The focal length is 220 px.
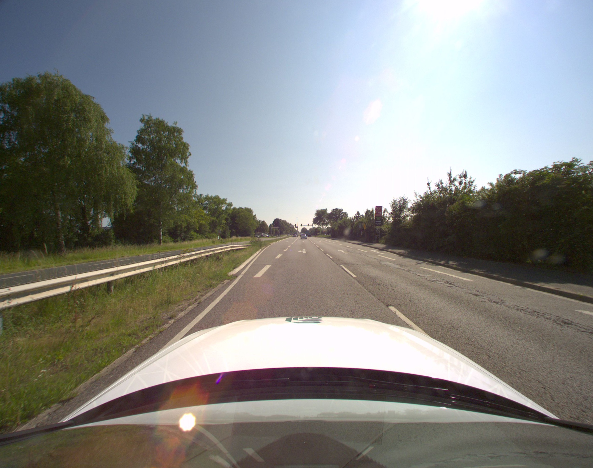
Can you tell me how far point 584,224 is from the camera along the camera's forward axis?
7792mm

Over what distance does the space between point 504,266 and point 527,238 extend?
1.85 meters

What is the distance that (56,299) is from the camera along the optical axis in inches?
156

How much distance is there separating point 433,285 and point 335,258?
24.7 ft

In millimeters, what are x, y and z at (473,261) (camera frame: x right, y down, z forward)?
(8893, 1453, 11443)

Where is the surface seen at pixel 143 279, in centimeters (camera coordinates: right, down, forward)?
(-465, 138, 656)

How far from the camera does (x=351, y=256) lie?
1516cm

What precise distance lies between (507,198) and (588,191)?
2397 millimetres

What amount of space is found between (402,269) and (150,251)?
28872 mm

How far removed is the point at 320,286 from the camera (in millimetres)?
6840

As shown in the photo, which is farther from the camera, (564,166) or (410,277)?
(564,166)

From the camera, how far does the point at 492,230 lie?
37.2 feet

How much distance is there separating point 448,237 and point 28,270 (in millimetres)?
27450

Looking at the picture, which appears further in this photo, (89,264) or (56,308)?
(89,264)

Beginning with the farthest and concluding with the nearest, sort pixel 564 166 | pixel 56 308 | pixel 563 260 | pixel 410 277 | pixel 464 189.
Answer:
pixel 464 189
pixel 564 166
pixel 563 260
pixel 410 277
pixel 56 308

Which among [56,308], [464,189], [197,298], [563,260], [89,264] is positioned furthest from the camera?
[89,264]

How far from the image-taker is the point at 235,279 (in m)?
8.24

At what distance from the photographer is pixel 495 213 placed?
438 inches

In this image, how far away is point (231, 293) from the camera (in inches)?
244

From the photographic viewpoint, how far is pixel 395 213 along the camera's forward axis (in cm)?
2522

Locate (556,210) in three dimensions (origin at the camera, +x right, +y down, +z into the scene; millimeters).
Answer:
(9948, -863, 8645)

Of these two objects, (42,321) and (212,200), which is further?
(212,200)

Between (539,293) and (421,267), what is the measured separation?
4259 millimetres
